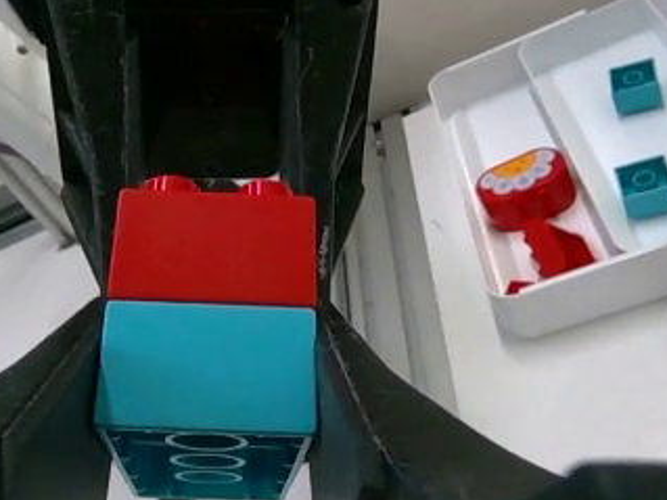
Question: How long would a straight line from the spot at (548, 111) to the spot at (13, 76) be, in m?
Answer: 0.402 m

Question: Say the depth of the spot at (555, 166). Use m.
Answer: 0.574 m

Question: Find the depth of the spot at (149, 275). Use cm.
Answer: 12.3 cm

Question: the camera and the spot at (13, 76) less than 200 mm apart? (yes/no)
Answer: no

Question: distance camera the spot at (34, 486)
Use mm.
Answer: 88 mm

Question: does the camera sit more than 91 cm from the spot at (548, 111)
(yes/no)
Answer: no

